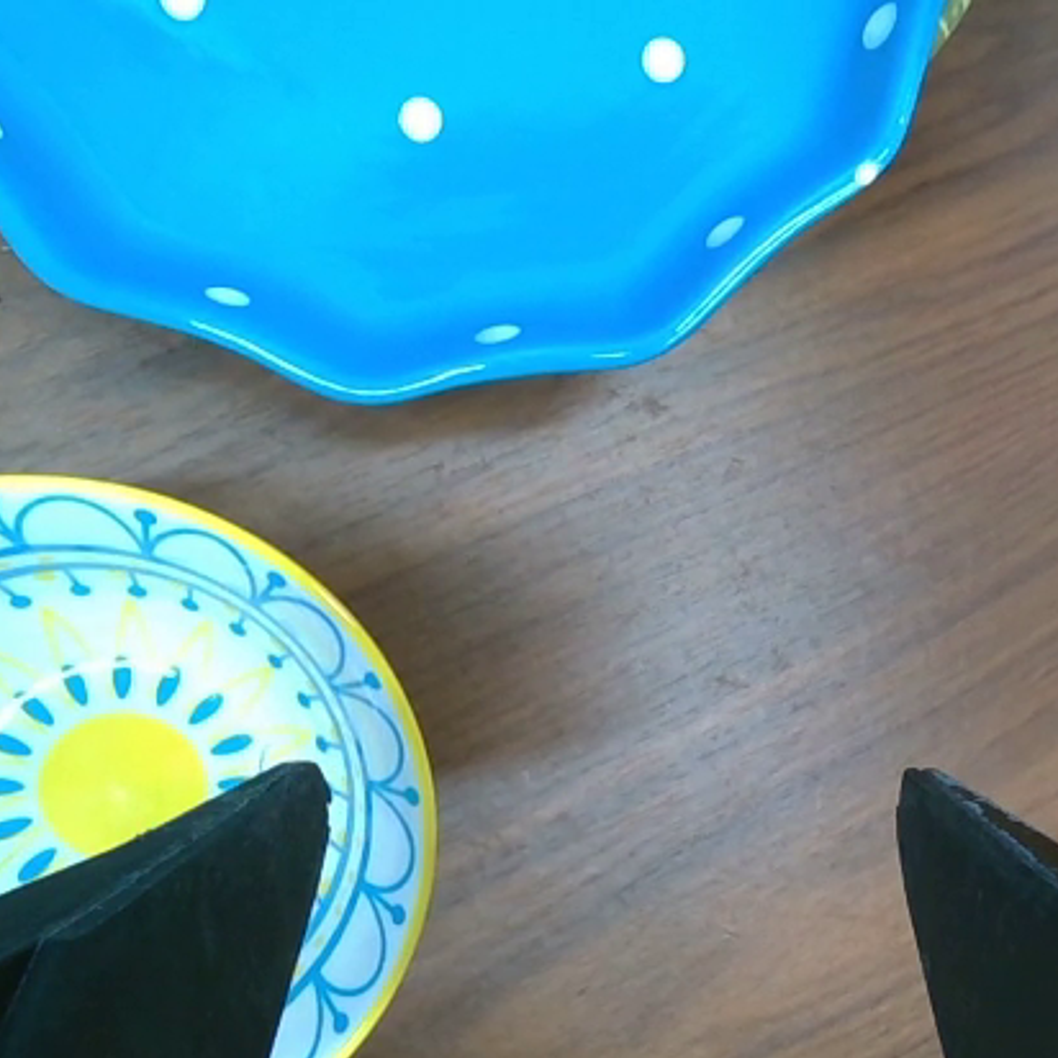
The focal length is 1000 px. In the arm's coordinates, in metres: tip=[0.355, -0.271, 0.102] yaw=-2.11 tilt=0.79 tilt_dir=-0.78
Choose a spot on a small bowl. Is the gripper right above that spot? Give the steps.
Small bowl: pixel (70, 656)
Where the gripper would land: (538, 701)
Gap right in the picture ≈ -0.093 m
Gap up in the picture ≈ 0.014 m
Picture right, in the arm's axes = (cos(yaw), sin(yaw)) = (cos(-2.11), sin(-2.11)) = (-0.513, -0.858)
Picture up, in the arm's axes = (-sin(yaw), cos(yaw)) = (0.858, -0.513)
Move = gap right · picture right + gap up · picture up = -0.093 · (-0.513, -0.858) + 0.014 · (0.858, -0.513) = (0.060, 0.073) m
New position = tip + move = (0.355, -0.271) + (0.060, 0.073) = (0.415, -0.198) m
Length of the move = √(0.060² + 0.073²) = 0.094 m
Lined up (within 0.02 m)? 0.094 ≥ 0.02, so no
